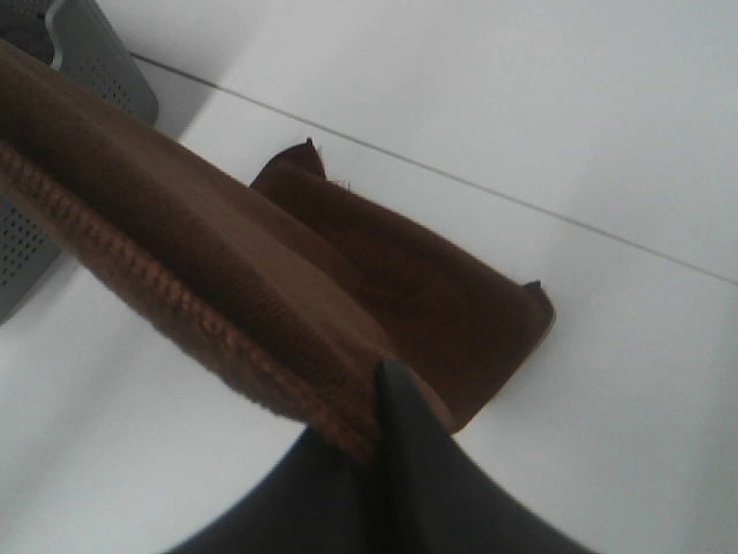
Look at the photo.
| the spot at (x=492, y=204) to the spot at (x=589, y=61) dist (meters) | 0.195 |
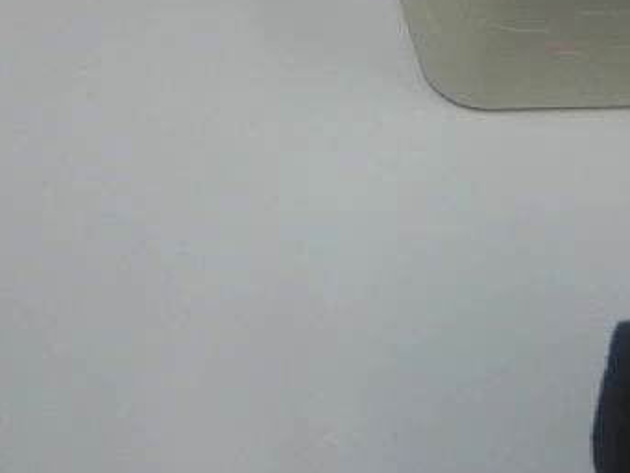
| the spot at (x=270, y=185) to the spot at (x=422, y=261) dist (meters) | 0.079 |
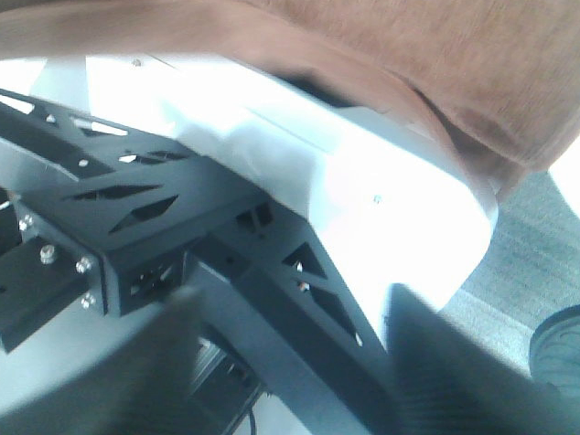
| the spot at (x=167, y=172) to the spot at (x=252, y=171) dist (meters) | 0.095 |
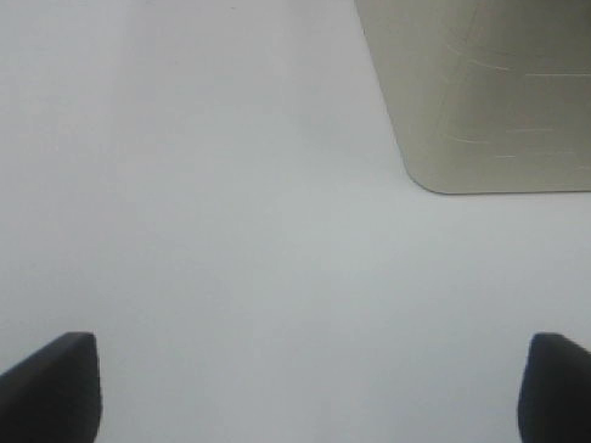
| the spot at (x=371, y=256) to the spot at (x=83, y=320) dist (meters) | 0.196 |
